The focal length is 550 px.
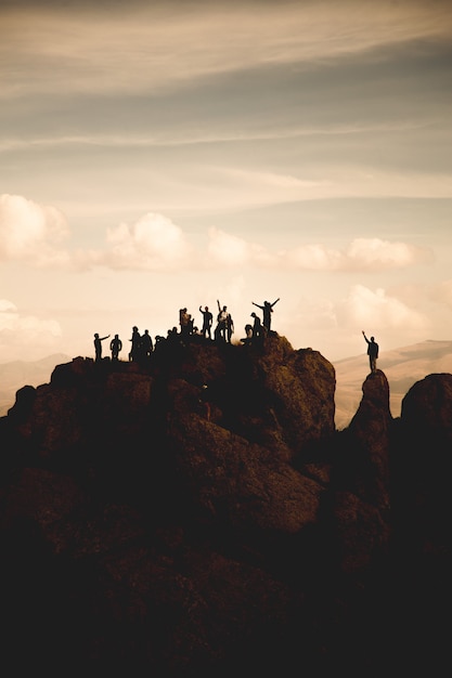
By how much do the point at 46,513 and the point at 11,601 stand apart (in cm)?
591

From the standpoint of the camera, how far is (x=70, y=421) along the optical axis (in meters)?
44.7

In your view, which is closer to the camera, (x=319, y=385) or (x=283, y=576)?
(x=283, y=576)

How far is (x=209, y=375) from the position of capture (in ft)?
154

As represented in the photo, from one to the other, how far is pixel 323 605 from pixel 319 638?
2.06m

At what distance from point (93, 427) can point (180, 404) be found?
792 cm

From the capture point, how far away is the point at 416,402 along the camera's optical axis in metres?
48.0

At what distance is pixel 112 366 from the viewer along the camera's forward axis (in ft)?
160

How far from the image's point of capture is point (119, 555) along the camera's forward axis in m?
38.1

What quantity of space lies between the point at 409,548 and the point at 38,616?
26791 mm

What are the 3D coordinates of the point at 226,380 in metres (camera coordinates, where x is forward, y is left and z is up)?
(47.03, 0.00, -3.55)

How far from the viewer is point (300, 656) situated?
36.4m

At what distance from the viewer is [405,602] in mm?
40062

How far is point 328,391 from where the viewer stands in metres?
46.9

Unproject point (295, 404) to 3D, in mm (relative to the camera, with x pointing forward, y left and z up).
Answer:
(44688, -5605, -5299)

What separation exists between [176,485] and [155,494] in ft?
6.16

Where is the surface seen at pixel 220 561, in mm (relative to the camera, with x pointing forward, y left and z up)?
(38281, 375, -15417)

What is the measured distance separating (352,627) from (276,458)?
12508 mm

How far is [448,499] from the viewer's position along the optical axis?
4391 cm

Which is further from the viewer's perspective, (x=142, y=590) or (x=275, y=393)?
(x=275, y=393)

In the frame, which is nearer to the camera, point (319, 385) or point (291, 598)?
point (291, 598)
